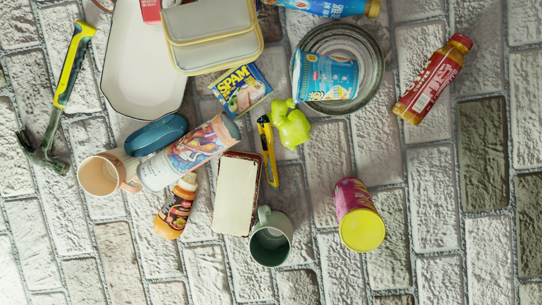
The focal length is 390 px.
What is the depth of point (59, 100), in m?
0.796
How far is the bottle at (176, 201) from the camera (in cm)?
81.8
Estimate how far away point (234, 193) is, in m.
0.752
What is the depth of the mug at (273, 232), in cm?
78.1
